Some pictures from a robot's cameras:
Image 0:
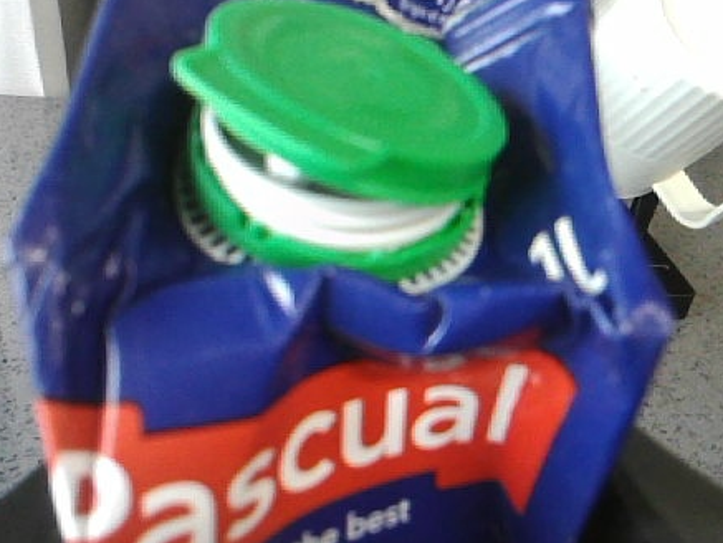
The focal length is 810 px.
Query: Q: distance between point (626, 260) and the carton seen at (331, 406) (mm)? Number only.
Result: 28
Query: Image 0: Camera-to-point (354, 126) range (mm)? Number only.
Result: 69
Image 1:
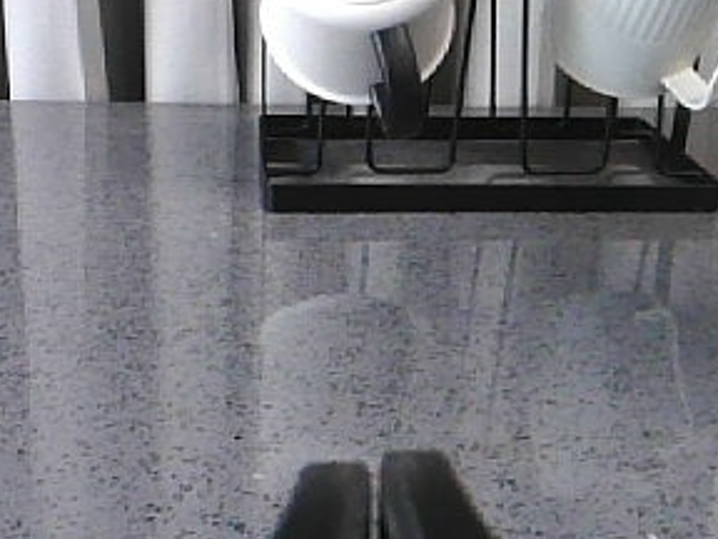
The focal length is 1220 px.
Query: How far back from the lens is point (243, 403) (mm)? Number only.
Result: 402
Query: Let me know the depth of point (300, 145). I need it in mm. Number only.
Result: 666
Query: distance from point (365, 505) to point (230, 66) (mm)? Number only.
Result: 674
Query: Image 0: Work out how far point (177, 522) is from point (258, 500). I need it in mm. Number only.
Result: 7
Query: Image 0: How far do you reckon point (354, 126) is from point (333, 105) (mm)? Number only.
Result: 3
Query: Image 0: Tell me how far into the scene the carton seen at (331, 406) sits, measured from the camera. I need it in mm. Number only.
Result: 72
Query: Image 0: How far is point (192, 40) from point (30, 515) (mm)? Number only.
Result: 48
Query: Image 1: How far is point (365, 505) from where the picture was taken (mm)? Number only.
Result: 105
